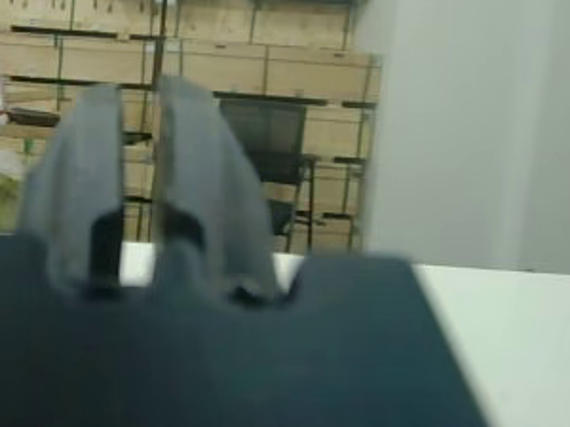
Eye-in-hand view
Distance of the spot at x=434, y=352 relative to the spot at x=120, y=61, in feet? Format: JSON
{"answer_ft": 9}
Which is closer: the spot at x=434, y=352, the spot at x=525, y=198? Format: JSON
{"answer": "spot at x=434, y=352"}
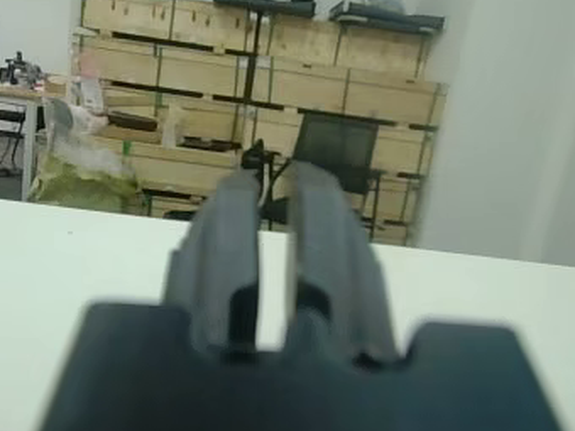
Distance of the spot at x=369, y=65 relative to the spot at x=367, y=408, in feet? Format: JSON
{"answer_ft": 9}
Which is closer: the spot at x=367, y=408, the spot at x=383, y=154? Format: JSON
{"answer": "spot at x=367, y=408"}
